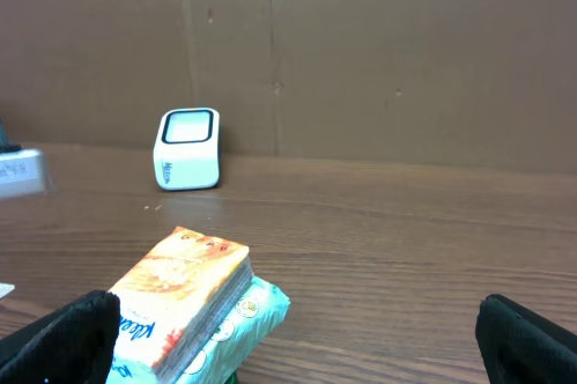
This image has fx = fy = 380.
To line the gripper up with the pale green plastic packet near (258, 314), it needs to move 2 cm left.
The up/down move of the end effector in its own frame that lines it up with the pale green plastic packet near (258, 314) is 8 cm down.
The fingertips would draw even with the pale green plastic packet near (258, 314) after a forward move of 8 cm.
